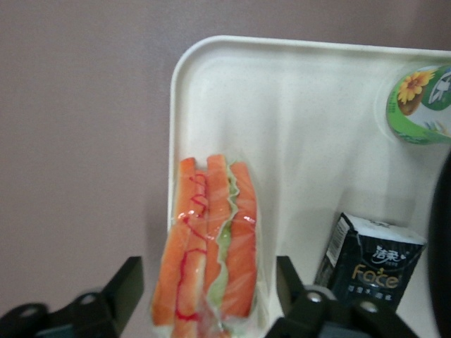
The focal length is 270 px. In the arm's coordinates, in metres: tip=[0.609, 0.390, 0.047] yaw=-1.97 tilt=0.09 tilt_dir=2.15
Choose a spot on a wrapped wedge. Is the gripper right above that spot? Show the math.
Wrapped wedge: pixel (207, 282)
Going straight down, the gripper lands at: (211, 262)
Offset right in the image ≈ 0.002 m
Offset up in the image ≈ 0.011 m, ignoring height (the point only appears below the landing spot because of the viewpoint)
Image right, in the arm's axes = (cos(yaw), sin(yaw)) = (cos(-1.97), sin(-1.97)) = (-0.389, -0.921)
Image up, in the arm's axes = (-sin(yaw), cos(yaw)) = (0.921, -0.389)
Move = offset right · image right + offset up · image up = 0.002 · (-0.389, -0.921) + 0.011 · (0.921, -0.389) = (0.009, -0.006) m
Target = tip + move = (0.609, 0.390) + (0.009, -0.006) = (0.618, 0.384) m
Length of the move = √(0.009² + (-0.006)²) = 0.011 m
Lined up (within 0.02 m)? 0.011 < 0.02, so yes
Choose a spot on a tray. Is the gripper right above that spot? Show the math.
Tray: pixel (295, 105)
Going straight down, the gripper lands at: (211, 262)
Offset right in the image ≈ 0.055 m
Offset up in the image ≈ 0.088 m
Image right, in the arm's axes = (cos(yaw), sin(yaw)) = (cos(-1.97), sin(-1.97)) = (-0.389, -0.921)
Image up, in the arm's axes = (-sin(yaw), cos(yaw)) = (0.921, -0.389)
Move = offset right · image right + offset up · image up = 0.055 · (-0.389, -0.921) + 0.088 · (0.921, -0.389) = (0.060, -0.085) m
Target = tip + move = (0.609, 0.390) + (0.060, -0.085) = (0.669, 0.305) m
Length of the move = √(0.060² + (-0.085)²) = 0.104 m
Lined up (within 0.02 m)? 0.104 ≥ 0.02, so no
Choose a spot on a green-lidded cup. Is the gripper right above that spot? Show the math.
Green-lidded cup: pixel (419, 105)
Going straight down, the gripper lands at: (211, 262)
Offset right in the image ≈ 0.120 m
Offset up in the image ≈ 0.085 m
Image right, in the arm's axes = (cos(yaw), sin(yaw)) = (cos(-1.97), sin(-1.97)) = (-0.389, -0.921)
Image up, in the arm's axes = (-sin(yaw), cos(yaw)) = (0.921, -0.389)
Move = offset right · image right + offset up · image up = 0.120 · (-0.389, -0.921) + 0.085 · (0.921, -0.389) = (0.032, -0.144) m
Target = tip + move = (0.609, 0.390) + (0.032, -0.144) = (0.641, 0.246) m
Length of the move = √(0.032² + (-0.144)²) = 0.148 m
Lined up (within 0.02 m)? 0.148 ≥ 0.02, so no
